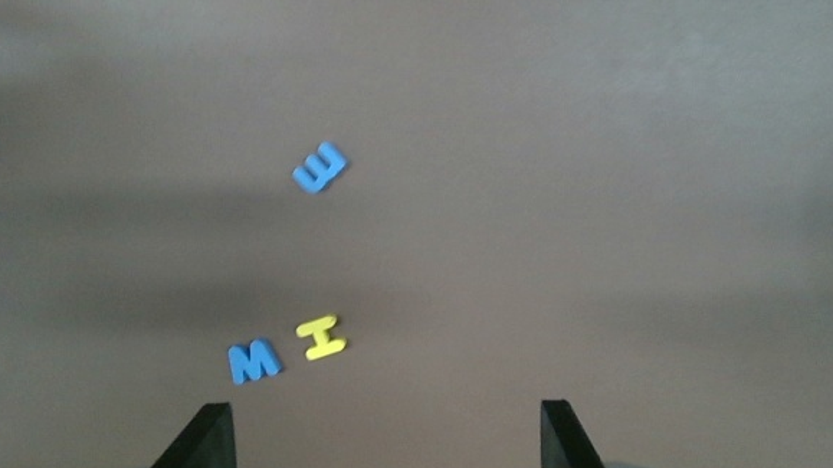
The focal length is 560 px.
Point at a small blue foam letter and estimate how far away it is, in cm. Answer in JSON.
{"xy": [253, 362], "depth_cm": 44.1}
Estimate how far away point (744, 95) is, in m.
0.396
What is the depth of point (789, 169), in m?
0.401
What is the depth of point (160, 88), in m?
0.424
